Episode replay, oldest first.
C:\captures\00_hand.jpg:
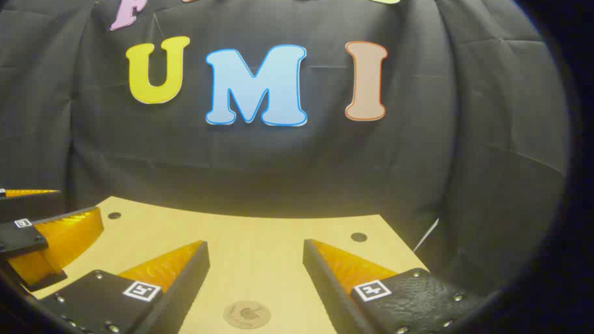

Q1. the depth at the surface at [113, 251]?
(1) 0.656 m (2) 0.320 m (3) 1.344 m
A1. (2) 0.320 m

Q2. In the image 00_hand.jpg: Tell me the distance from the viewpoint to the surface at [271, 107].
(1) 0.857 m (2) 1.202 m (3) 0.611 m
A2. (3) 0.611 m

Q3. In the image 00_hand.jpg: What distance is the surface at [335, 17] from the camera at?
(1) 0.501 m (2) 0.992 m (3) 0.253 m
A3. (1) 0.501 m

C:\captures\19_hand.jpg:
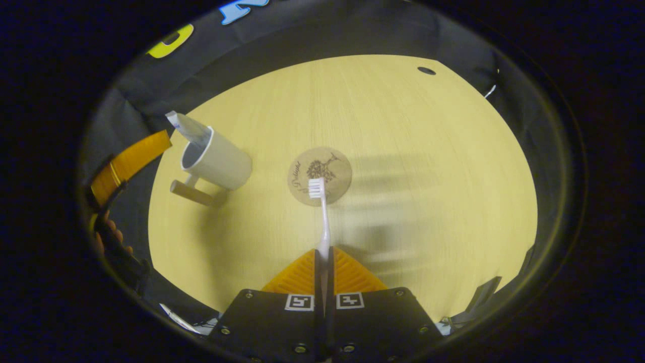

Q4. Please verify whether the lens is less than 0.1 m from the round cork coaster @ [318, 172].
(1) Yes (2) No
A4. (2) No

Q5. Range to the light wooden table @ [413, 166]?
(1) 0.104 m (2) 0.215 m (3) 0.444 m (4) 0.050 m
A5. (2) 0.215 m

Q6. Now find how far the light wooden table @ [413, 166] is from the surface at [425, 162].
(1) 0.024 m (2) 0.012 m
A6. (1) 0.024 m

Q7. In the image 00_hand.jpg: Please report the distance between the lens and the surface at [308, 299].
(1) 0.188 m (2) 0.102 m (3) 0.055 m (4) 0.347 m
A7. (4) 0.347 m

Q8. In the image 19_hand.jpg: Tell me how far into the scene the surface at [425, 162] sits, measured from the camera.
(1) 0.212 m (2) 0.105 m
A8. (1) 0.212 m

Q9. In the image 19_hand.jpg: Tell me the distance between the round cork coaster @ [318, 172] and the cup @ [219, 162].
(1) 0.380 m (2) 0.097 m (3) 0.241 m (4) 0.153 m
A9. (4) 0.153 m

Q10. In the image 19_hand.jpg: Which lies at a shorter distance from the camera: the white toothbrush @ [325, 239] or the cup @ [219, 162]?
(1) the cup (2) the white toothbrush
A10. (2) the white toothbrush

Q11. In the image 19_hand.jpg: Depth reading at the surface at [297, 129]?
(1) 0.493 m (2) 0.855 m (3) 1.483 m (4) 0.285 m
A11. (4) 0.285 m

